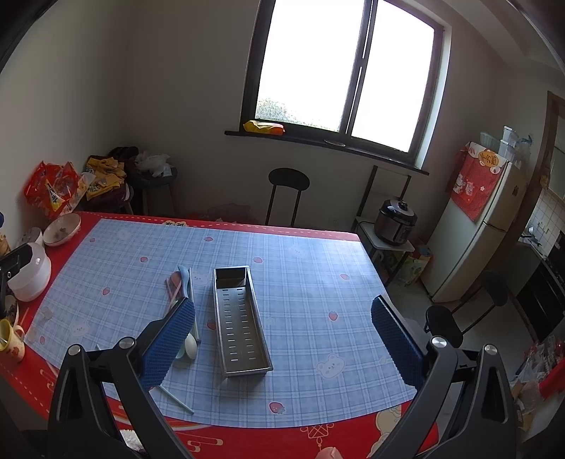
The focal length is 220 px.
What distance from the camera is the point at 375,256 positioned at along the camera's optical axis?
62.65 inches

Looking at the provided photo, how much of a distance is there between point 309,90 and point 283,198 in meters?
0.79

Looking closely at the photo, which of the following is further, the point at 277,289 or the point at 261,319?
the point at 277,289

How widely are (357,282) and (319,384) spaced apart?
13.71 inches

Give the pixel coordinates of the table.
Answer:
(318,436)

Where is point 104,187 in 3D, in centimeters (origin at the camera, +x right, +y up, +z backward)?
(-86.5, 23.1, -78.5)

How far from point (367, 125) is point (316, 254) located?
4.037 feet

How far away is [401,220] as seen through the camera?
1.26 metres

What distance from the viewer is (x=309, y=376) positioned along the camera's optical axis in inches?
15.08

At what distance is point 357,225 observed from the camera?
1678mm

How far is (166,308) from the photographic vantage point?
45.5 cm

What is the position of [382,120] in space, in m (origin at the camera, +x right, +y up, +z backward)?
(0.779, 0.876, -1.363)

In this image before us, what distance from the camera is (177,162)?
1283 mm

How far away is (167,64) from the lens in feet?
2.93

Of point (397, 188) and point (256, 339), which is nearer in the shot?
point (256, 339)

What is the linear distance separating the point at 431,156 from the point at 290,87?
123.5 centimetres

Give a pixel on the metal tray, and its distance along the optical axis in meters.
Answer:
(240, 318), 0.478 meters

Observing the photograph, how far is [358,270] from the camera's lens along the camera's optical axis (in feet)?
2.23

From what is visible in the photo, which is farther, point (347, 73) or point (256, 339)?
point (347, 73)
